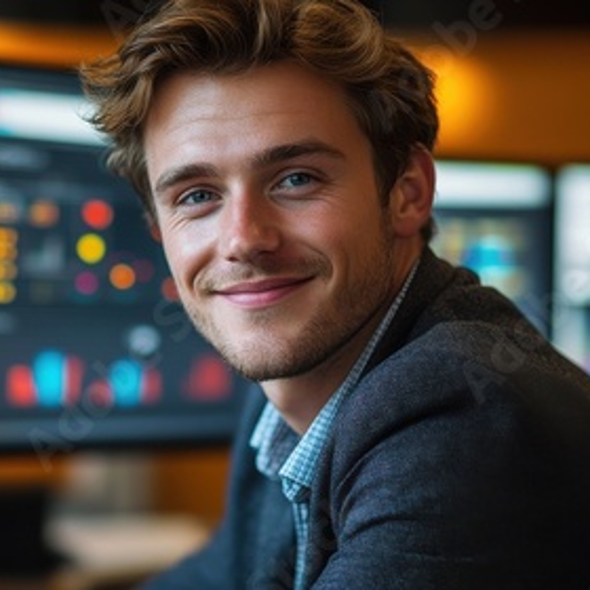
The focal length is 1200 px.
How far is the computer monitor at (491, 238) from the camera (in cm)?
176.3
